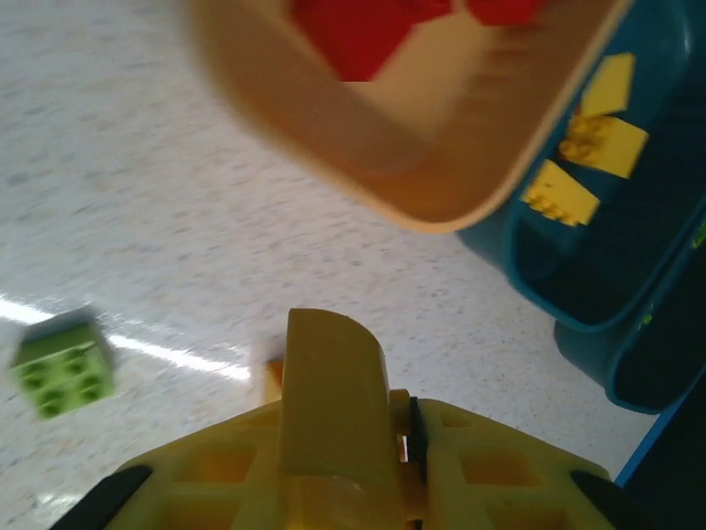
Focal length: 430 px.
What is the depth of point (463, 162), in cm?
23.1
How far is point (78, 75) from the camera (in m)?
0.169
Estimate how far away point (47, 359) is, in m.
0.184
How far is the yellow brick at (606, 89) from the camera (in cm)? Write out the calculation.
Physical size ≈ 3.2 cm
Edges: (603, 113), (612, 56)
Size in the image = sqrt((612 - 603)^2 + (113 - 56)^2) = 58 px
Depth = focal length * physical size / size in the image = 430 * 3.2 / 58 = 23.7 cm
